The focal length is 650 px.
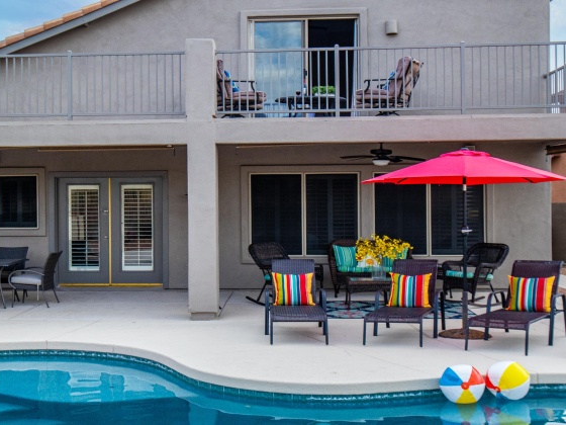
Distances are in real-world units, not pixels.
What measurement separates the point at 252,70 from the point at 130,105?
94.6 inches

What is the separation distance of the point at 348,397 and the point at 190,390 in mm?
1596

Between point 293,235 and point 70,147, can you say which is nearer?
point 70,147

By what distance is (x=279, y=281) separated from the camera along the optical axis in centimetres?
859

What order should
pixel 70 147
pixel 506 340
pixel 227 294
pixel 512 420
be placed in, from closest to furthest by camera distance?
pixel 512 420 < pixel 506 340 < pixel 70 147 < pixel 227 294

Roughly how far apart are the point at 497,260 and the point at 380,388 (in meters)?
5.69

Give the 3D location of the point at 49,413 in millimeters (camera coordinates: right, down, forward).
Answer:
(-2171, 1863, 5941)

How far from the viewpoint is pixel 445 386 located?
617 cm

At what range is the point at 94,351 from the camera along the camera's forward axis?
7.68 m

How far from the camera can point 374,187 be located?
1271 centimetres

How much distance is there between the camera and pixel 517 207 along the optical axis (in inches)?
497

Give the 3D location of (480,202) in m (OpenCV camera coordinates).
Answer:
(3.77, -0.18, 12.73)

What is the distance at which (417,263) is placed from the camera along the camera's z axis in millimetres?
8563

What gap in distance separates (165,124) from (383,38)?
5.06 meters

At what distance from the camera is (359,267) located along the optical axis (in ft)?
35.8

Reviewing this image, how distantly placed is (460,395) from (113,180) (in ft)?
27.8

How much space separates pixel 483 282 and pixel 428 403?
5301 millimetres

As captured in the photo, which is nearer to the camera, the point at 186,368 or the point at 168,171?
the point at 186,368

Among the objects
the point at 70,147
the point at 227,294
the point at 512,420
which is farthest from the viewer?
the point at 227,294

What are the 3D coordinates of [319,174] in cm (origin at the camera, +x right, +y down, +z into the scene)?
(71, -73, 1269)

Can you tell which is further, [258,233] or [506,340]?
[258,233]

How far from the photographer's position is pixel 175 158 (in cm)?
1253

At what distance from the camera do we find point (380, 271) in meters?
10.5
